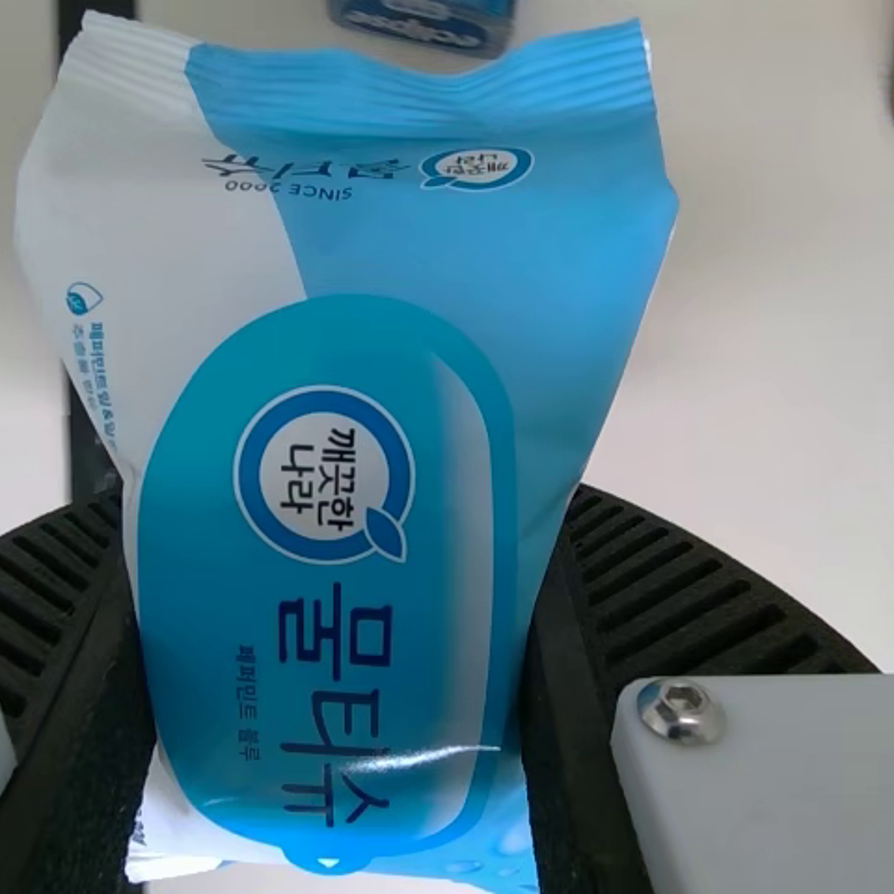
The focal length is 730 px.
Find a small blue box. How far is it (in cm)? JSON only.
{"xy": [460, 32], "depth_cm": 15.9}
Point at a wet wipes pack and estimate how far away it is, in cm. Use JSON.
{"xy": [328, 325], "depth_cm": 7.8}
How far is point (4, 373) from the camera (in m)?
0.173
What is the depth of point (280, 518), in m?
0.080
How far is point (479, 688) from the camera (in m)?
0.085
